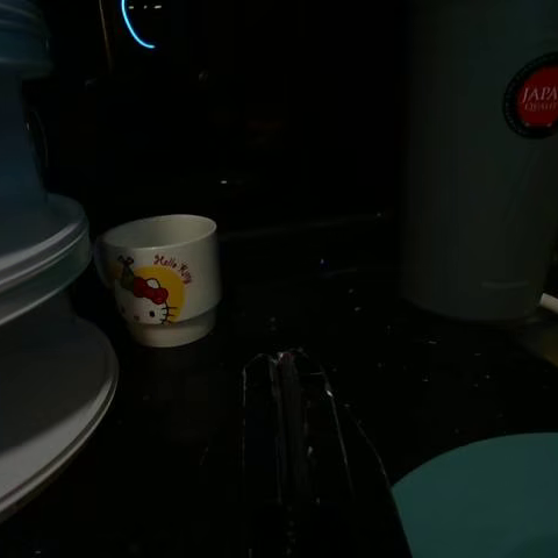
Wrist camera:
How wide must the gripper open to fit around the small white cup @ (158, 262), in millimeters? 81 mm
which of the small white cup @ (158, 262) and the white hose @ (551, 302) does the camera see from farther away the white hose
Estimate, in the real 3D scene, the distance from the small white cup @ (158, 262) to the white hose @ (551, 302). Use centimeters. 32.4 cm
